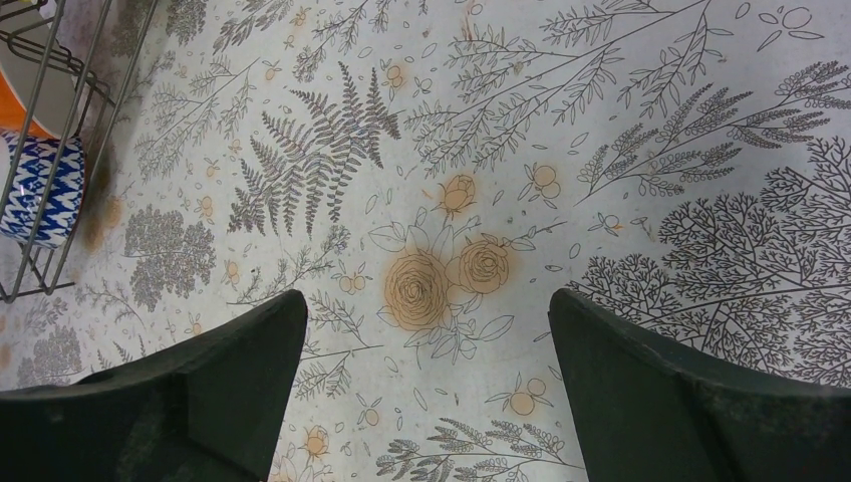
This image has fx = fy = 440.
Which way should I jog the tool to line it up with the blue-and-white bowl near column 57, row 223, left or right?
left
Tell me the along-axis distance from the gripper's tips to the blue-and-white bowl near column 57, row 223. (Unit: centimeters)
17 cm
